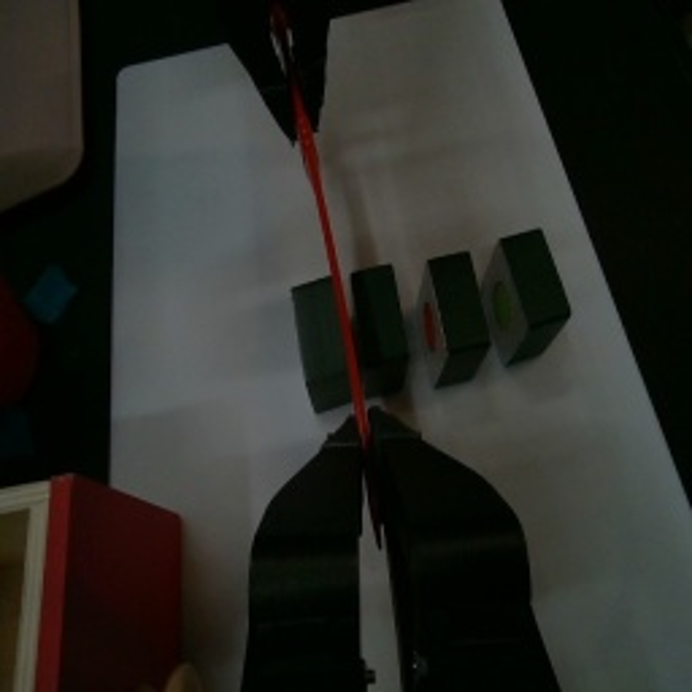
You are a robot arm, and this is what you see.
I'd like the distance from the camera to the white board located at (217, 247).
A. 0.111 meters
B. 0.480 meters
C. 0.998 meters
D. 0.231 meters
D
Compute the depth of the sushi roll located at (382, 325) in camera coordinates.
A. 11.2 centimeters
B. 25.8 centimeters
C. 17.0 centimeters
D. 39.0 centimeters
C
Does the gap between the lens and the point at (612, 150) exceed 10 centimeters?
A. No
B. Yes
B
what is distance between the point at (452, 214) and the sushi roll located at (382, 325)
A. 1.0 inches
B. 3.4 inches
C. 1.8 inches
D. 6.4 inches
B
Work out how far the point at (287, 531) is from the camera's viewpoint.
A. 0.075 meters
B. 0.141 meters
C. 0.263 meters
A
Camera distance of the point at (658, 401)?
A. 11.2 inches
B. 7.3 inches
B
